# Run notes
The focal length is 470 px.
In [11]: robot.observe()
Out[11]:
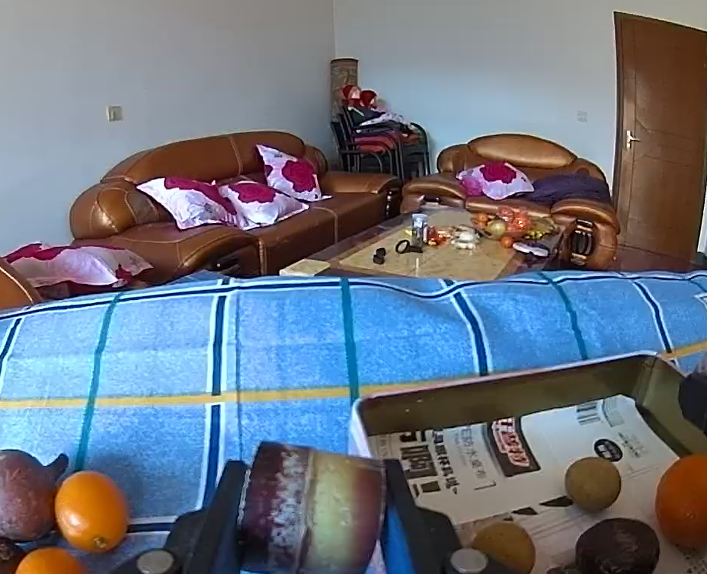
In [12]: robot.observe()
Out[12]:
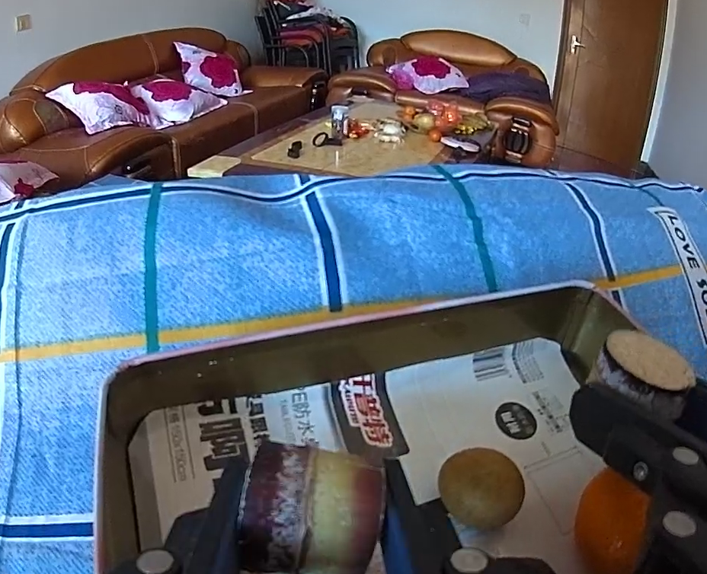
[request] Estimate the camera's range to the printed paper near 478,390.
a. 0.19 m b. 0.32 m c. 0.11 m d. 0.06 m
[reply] a
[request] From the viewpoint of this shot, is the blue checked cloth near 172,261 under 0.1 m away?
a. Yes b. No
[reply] b
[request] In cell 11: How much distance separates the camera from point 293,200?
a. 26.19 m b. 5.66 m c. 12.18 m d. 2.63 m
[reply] d
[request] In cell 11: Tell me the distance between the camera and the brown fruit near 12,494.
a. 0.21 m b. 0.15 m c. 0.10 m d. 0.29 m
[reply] b
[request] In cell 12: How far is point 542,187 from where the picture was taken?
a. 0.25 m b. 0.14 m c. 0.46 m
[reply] a
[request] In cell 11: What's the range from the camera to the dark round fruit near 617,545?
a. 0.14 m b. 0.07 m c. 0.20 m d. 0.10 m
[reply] a
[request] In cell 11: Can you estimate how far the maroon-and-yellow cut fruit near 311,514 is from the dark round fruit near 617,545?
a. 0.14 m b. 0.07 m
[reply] a
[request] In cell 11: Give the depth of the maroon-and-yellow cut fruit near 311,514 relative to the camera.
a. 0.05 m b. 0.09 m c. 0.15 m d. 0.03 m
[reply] b
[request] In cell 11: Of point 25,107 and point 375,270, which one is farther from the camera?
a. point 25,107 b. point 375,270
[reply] a
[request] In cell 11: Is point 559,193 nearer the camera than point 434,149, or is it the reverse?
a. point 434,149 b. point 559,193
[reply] b
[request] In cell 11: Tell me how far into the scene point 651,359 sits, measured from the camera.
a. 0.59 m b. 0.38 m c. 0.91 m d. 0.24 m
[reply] d
